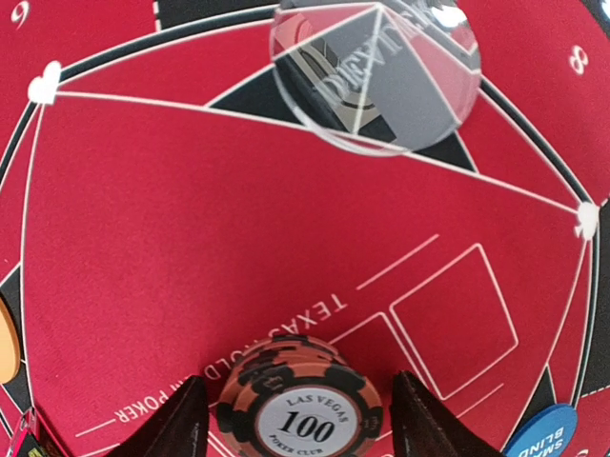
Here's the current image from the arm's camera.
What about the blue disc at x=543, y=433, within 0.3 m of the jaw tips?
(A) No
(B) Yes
B
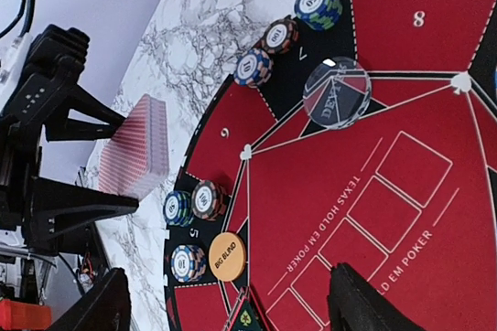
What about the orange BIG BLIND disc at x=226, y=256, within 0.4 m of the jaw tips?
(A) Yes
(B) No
A
